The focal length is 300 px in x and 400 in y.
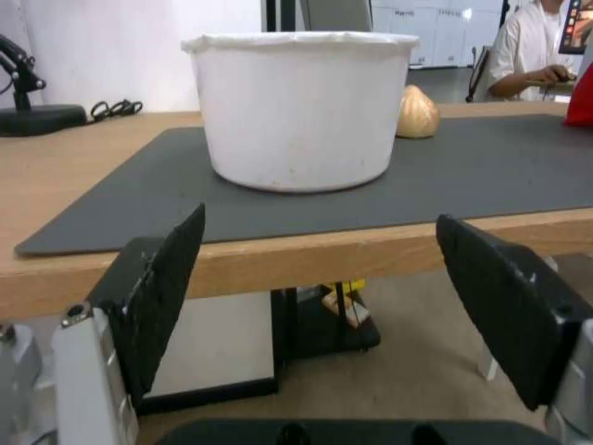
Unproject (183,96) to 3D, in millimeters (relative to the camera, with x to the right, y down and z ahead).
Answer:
(-293, -248, 781)

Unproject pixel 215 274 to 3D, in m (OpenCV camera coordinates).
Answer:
(-0.055, 0.026, 0.205)

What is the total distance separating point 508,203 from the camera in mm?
260

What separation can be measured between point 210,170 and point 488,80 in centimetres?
224.4

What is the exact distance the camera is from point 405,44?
0.837 feet

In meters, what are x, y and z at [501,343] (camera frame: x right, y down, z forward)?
(0.063, 0.028, 0.092)

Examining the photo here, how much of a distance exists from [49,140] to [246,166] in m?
0.43

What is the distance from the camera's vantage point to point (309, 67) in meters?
0.23

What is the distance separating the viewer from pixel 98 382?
2.52 inches

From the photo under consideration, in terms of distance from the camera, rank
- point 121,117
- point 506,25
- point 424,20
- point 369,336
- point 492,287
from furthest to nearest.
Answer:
1. point 424,20
2. point 506,25
3. point 369,336
4. point 121,117
5. point 492,287

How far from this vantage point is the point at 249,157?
0.848 feet

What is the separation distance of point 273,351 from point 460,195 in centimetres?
91.2

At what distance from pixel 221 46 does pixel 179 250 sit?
0.16 meters

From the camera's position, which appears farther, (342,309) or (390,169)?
(342,309)

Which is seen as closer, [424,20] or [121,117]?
[121,117]

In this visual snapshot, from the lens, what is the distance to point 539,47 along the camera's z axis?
1858 millimetres

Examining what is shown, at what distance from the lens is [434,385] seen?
1.16 m

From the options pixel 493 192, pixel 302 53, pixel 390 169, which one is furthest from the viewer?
pixel 390 169

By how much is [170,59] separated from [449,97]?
3182mm

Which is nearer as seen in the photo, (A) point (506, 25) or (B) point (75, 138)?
(B) point (75, 138)

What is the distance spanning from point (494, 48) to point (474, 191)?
2207 millimetres

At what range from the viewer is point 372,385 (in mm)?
1165

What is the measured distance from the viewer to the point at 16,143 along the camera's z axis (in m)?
0.47
